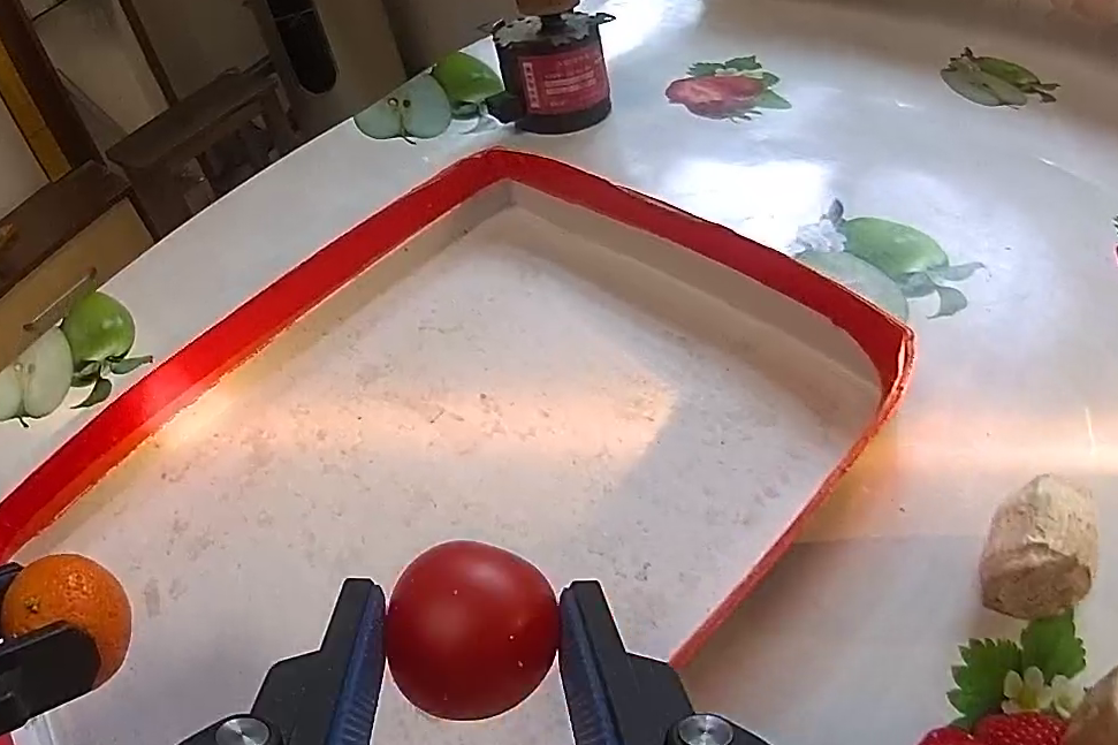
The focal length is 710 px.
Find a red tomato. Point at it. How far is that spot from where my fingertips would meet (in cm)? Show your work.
Where the fingertips would meet: at (472, 613), depth ≈ 12.9 cm
Red tomato: at (471, 630), depth ≈ 11.0 cm
Forward = object depth − fingertip depth = 11.0 − 12.9 = -1.9 cm
Right of the fingertips ≈ 0.0 cm
Down from the fingertips ≈ -0.3 cm
Total distance = √(forward² + right² + down²) = √((-1.9)² + 0.0² + (-0.3)²) = 1.9 cm
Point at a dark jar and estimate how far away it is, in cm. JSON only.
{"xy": [555, 69], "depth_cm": 33.4}
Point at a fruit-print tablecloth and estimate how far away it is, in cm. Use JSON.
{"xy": [1024, 337], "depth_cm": 20.5}
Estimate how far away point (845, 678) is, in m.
0.157
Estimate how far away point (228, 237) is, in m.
0.344
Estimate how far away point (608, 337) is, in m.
0.250
